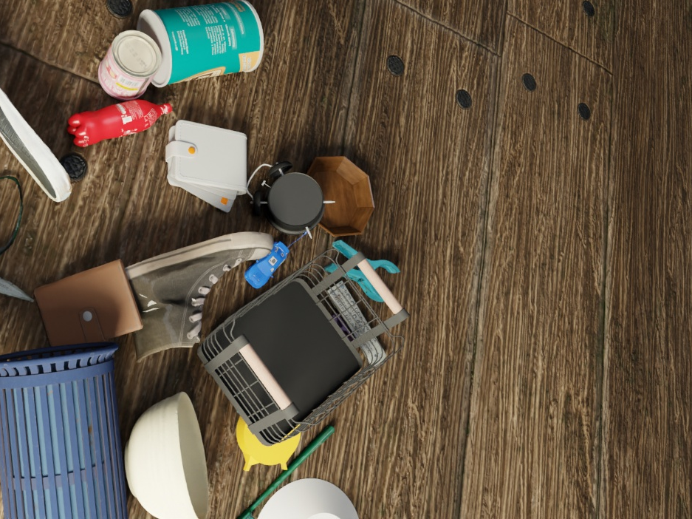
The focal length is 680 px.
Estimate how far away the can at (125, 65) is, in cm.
89.1
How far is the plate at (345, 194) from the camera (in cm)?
103.6
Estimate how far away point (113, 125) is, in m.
0.871
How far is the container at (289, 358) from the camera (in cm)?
87.3
